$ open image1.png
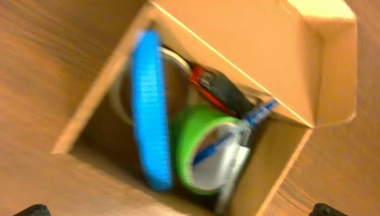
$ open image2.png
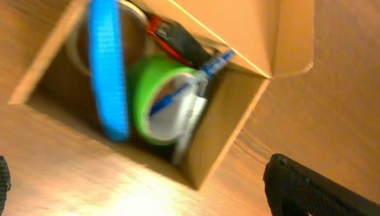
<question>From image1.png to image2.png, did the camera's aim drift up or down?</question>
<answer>down</answer>
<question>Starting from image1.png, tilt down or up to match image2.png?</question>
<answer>down</answer>
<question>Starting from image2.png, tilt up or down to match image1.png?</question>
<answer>up</answer>
